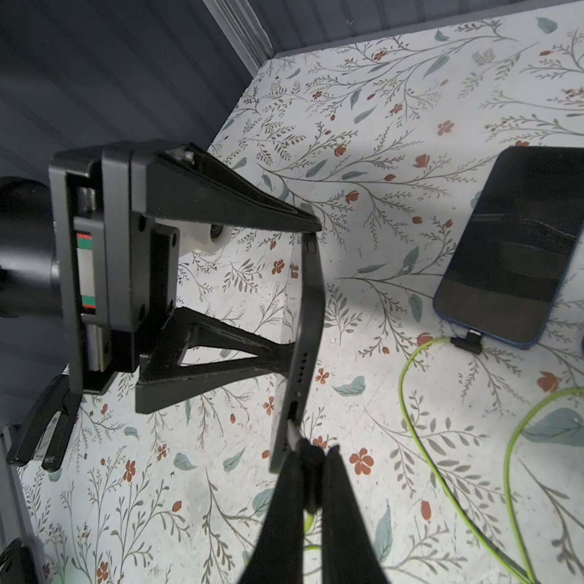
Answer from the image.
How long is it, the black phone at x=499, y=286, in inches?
5.8 in

